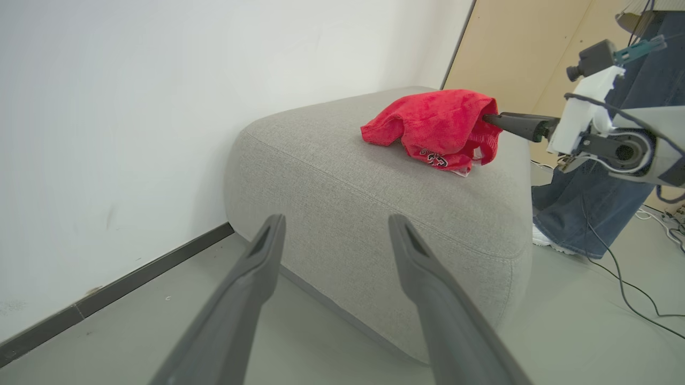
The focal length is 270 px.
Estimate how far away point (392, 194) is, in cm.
37.4
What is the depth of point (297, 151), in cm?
43.3
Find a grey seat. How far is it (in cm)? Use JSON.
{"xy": [374, 203], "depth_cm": 37.3}
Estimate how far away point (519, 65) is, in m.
1.564
